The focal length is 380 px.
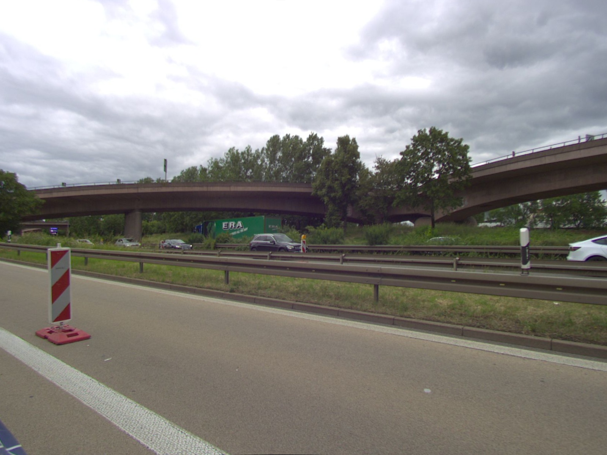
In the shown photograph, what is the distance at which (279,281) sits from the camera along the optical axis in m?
9.44

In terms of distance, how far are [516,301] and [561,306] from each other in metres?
0.59

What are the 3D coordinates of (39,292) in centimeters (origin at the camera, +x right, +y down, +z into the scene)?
(-679, 163, 939)

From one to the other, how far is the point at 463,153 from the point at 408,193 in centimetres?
672

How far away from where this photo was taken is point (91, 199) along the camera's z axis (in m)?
50.5

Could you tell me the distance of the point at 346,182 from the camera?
1904 inches

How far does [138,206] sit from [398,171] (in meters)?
35.7

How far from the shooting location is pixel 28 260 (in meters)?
17.2

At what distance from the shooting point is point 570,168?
35141 millimetres

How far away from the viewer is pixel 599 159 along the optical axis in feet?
106

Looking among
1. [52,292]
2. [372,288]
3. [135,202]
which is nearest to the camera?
[372,288]

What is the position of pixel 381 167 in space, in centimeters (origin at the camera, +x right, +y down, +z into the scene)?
(902, -687, 4470)

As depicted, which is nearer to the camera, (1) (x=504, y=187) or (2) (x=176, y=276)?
(2) (x=176, y=276)

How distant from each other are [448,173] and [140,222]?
40.9m

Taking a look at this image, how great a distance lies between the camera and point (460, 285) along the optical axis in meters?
5.82

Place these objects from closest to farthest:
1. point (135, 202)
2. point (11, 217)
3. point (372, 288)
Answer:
point (372, 288) → point (11, 217) → point (135, 202)

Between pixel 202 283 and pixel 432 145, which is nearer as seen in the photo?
pixel 202 283

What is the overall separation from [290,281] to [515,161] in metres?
35.9

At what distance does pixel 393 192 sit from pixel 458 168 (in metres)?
7.95

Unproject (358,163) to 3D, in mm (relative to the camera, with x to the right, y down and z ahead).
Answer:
(7004, -8027, 49169)

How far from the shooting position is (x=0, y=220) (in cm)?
3499

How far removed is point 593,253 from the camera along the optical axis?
12964 millimetres

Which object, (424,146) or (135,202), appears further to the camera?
(135,202)
